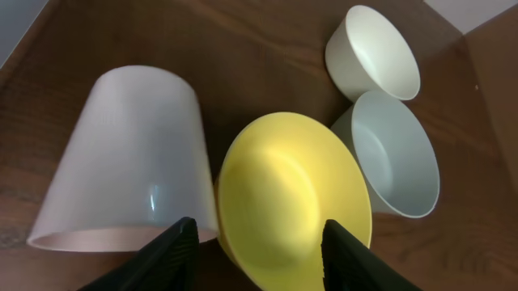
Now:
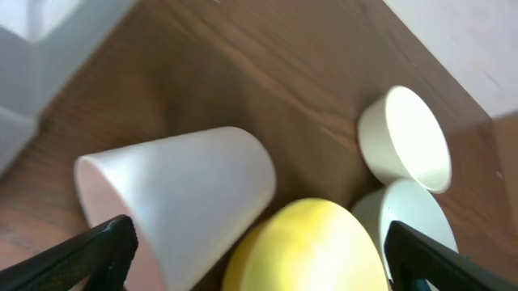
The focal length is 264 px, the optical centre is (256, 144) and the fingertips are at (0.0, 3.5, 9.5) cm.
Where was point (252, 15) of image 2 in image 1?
out of view
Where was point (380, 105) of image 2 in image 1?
[340, 26]
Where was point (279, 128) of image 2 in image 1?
[244, 65]
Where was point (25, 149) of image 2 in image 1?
out of view
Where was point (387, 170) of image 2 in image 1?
[357, 89]
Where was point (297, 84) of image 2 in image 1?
[256, 20]
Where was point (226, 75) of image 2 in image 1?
[181, 20]
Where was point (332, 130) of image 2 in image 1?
[299, 62]
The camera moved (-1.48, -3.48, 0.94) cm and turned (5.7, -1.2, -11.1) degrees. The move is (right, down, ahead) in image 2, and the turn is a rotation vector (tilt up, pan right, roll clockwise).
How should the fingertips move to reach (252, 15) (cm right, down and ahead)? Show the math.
Same point in image 1: out of view, so can't triangulate
Depth ≈ 26.4 cm
Right of the camera = (x − centre x) × depth / focal length = (252 − 256) × 26.4 / 264 = -0.4 cm
Down from the camera = (y − centre y) × depth / focal length = (15 − 144) × 26.4 / 264 = -12.9 cm
From the fingertips = (right, down, depth) − fingertips = (-0.4, -12.9, 26.4) − (0.0, 3.5, 9.5) = (-0.4, -16.4, 16.9) cm
Would the fingertips close on that exact spot? no
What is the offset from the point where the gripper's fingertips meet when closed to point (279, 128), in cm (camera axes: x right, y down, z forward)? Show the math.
Same point in image 1: (244, 65)
Lens distortion: small
Corrected for the turn = (244, 65) rotated by (-5.7, 1.2, 11.1) degrees = (262, 92)
Shift in y = 92 − 128 = -36 px
Pixels from centre = 92 − 144 = -52 px
Depth = (focal length × move down − pixels from centre × move ahead) / shift = (264 × (-3.48) − (-52) × 0.94) / (-36) = (-918.72 − (-48.88)) / (-36) = -869.84 / (-36) = 24.2 cm
Right of the camera = (x − centre x) × depth / focal length = (279 − 256) × 24.2 / 264 = 2.1 cm
Down from the camera = (y − centre y) × depth / focal length = (128 − 144) × 24.2 / 264 = -1.5 cm
From the fingertips = (right, down, depth) − fingertips = (2.1, -1.5, 24.2) − (0.0, 3.5, 9.5) = (2.1, -5.0, 14.7) cm
Would the fingertips close on that exact spot? no
